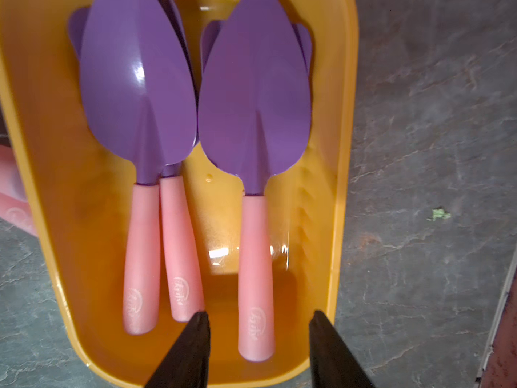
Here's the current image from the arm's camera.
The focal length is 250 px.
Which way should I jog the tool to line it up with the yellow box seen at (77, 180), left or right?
left
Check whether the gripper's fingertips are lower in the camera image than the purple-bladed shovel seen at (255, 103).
yes
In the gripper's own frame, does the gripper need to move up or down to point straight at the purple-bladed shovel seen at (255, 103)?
up
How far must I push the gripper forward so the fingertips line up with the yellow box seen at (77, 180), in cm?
7.2 centimeters
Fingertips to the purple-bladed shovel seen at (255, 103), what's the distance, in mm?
117 millimeters
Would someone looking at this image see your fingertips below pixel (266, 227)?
yes
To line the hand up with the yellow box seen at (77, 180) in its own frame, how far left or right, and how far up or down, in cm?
11.0 centimeters left, 2.4 centimeters up
